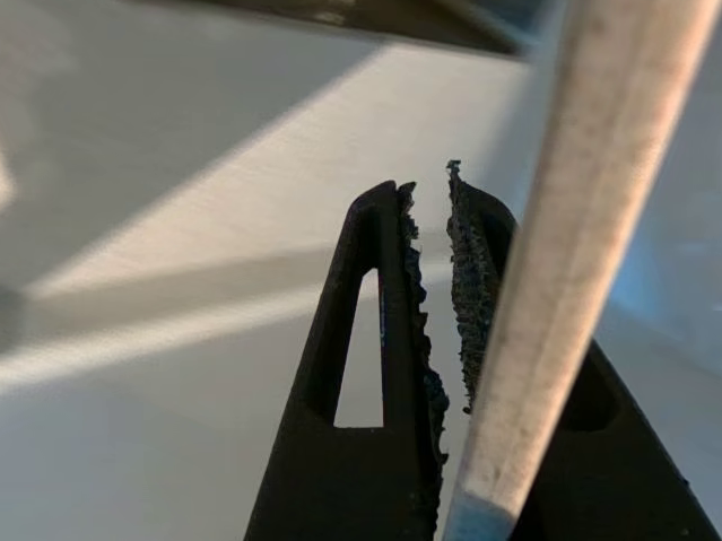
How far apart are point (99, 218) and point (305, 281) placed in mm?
151

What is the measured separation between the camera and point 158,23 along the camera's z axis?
33.9 cm

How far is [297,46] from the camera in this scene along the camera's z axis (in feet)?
1.341

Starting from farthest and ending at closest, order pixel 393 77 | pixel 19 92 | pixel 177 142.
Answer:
pixel 393 77, pixel 177 142, pixel 19 92

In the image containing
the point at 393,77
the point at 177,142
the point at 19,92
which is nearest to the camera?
the point at 19,92

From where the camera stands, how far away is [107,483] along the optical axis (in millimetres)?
321

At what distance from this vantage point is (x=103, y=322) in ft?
1.259

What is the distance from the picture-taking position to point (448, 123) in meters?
0.555

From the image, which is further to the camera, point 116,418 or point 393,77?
point 393,77

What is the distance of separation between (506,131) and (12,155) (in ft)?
1.303

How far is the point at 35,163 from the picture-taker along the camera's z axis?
337 mm

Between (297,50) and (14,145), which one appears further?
(297,50)

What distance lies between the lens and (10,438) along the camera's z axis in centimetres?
31.8

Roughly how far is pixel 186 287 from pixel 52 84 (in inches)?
5.99

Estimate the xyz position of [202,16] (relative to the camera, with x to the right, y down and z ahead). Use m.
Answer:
(-0.079, -0.126, 0.353)

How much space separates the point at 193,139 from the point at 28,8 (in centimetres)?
11.7

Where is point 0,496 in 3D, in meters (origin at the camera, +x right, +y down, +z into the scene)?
(-0.145, 0.090, 0.295)

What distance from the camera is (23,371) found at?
345mm

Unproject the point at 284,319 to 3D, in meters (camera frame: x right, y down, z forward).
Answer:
(-0.048, 0.030, 0.455)

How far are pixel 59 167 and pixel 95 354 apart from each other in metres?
0.096

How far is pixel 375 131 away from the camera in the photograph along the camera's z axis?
499 millimetres

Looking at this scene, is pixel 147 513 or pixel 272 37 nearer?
pixel 147 513

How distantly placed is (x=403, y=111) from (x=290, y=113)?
0.106 m
